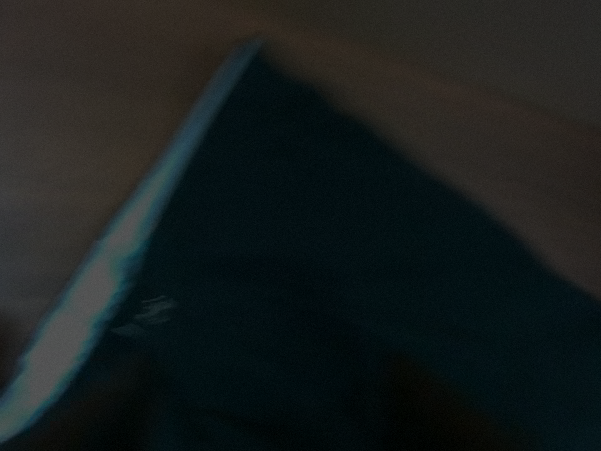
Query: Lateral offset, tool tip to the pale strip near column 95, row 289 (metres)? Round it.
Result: Roughly 0.11 m to the left.
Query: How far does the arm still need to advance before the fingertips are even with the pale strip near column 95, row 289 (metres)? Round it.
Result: The pale strip near column 95, row 289 is 0.13 m ahead.
